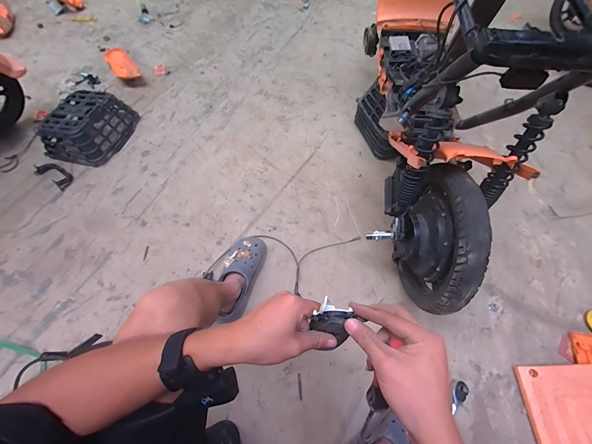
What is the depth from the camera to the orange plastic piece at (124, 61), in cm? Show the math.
Edges: (111, 48), (132, 79)
Real size parallel to the image plane ≈ 18.6 cm
Size in pixels = √((132 − 111)² + (79 − 48)²) = 37 px
Focal length ≈ 260 px
Depth = focal length × real size / size in pixels = 260 × 18.6 / 37 = 130.7 cm
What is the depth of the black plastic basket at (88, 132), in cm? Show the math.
Edges: (37, 127), (136, 127)
Real size parallel to the image plane ≈ 38.3 cm
Size in pixels = 136 − 37 = 99 px
Depth = focal length × real size / size in pixels = 260 × 38.3 / 99 = 100.6 cm
